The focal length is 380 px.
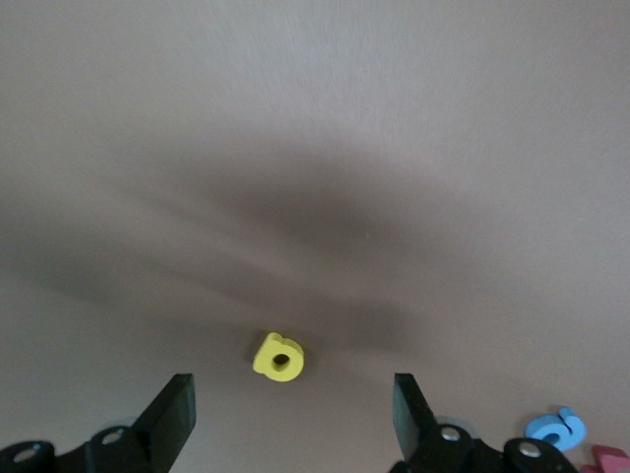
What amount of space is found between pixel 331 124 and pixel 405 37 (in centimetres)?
4.9

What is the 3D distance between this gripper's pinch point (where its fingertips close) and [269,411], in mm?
81

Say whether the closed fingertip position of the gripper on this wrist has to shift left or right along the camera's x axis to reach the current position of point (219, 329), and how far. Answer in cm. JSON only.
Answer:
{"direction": "left", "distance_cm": 4.5}

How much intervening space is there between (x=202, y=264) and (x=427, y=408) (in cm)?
13.2

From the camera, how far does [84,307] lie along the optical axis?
0.210 metres

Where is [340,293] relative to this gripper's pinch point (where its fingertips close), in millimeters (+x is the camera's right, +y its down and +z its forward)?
(22, -34, 43)

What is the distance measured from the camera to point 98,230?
19.6 cm

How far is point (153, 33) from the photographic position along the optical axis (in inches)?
6.63

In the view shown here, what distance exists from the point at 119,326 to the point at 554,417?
26.3 cm

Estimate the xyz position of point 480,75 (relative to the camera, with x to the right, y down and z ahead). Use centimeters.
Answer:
(7.5, -7.6, 17.3)

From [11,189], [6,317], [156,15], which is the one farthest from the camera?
[6,317]

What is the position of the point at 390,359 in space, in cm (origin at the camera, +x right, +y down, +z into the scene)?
(4.2, 6.8, 22.0)

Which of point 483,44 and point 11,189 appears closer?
point 483,44

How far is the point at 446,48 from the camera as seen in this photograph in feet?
0.558

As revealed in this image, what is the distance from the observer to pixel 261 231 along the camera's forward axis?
197 mm

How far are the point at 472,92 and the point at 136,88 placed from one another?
0.510 feet

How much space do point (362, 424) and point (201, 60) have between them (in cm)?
22.0

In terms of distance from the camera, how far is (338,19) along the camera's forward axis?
0.547 feet

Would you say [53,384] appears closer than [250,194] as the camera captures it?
No

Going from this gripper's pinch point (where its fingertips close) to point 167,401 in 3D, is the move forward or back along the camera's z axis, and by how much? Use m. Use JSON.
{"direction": "back", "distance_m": 0.036}

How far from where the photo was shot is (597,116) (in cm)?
17.9

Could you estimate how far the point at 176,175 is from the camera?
18.8 centimetres

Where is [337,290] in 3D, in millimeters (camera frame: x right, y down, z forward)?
(10, 27, 207)

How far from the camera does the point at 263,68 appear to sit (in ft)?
0.567

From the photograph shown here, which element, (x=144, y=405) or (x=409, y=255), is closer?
(x=409, y=255)

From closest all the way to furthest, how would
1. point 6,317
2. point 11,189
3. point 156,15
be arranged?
point 156,15 < point 11,189 < point 6,317

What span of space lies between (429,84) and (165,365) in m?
0.207
